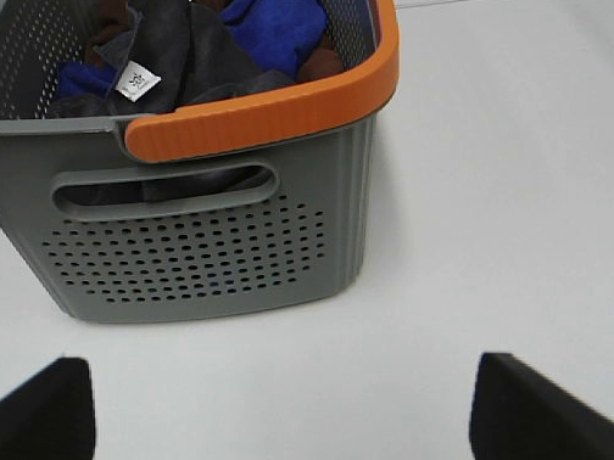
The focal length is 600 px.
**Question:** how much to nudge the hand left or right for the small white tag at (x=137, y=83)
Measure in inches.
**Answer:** 3.9 inches to the left

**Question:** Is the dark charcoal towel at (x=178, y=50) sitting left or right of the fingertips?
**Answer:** left

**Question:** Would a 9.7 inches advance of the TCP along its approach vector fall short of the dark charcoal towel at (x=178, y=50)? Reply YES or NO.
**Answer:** YES

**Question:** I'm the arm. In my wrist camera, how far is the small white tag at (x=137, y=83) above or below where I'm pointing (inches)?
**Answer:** 0.9 inches up

